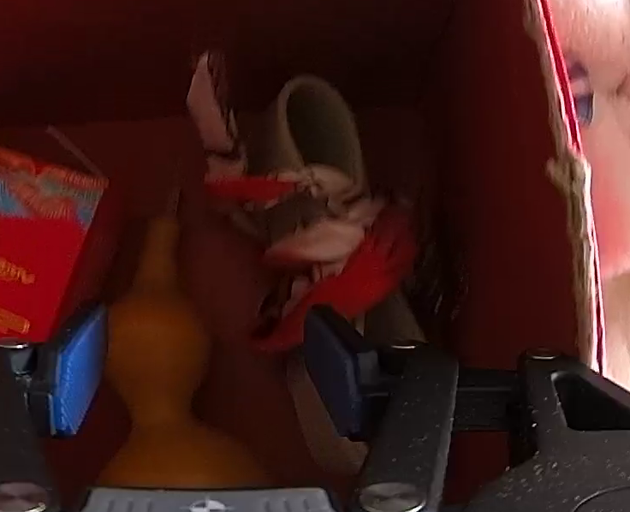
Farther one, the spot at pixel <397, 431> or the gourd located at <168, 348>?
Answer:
The gourd located at <168, 348>.
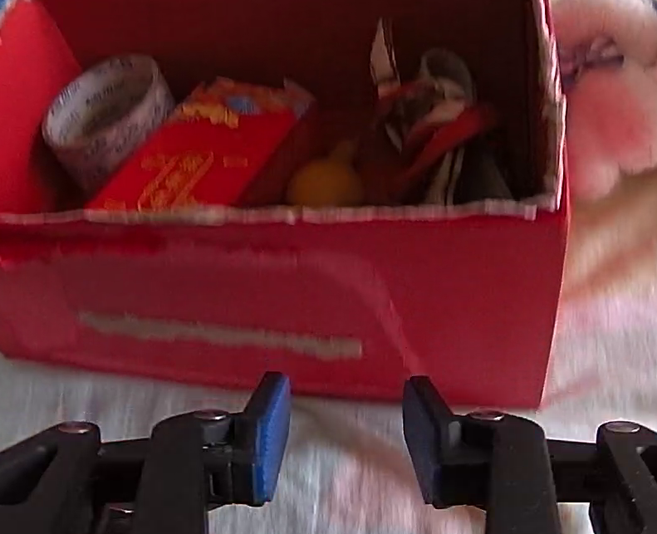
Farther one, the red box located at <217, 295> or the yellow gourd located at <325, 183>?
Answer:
The yellow gourd.
